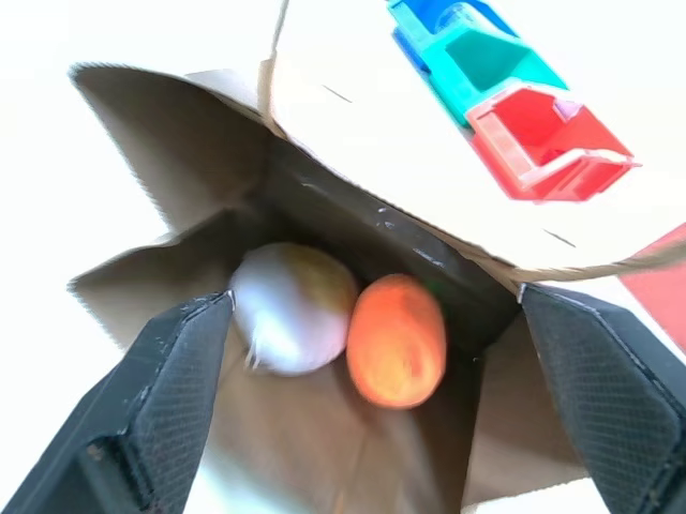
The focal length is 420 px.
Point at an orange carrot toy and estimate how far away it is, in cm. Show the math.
Position in the image: (397, 336)
Edges: (396, 275), (396, 407)
Span in the image = 407 - 275 = 132 px
Actual span ~ 6.6 cm
Depth = focal length * actual span / span in the image = 420 * 6.6 / 132 = 21.0 cm
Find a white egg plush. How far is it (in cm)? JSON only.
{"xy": [298, 273], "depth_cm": 21.9}
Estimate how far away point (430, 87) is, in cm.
59.2
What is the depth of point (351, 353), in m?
0.210
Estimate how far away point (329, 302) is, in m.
0.217
